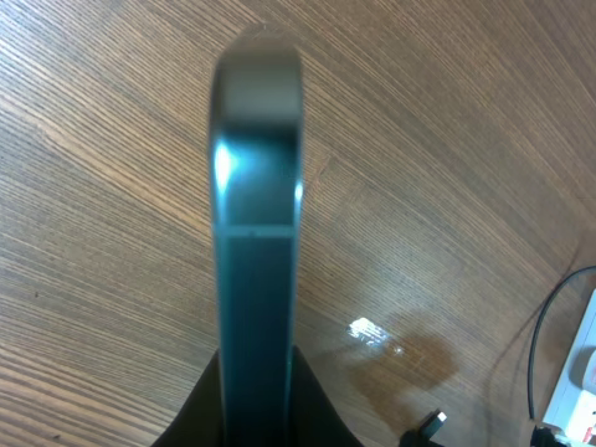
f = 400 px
Q: depth check: the spot at (x=436, y=231) beyond the spot at (x=46, y=201)? (Y/N)
A: Y
Q: depth check: the spot at (x=47, y=287) beyond the spot at (x=558, y=97)? (Y/N)
A: N
Q: depth check: the spot at (x=537, y=178) beyond the spot at (x=174, y=248)? (Y/N)
A: Y
Q: How far from the camera would you say the spot at (x=347, y=318) is? Tell me briefly.
A: Around 33.4 cm.
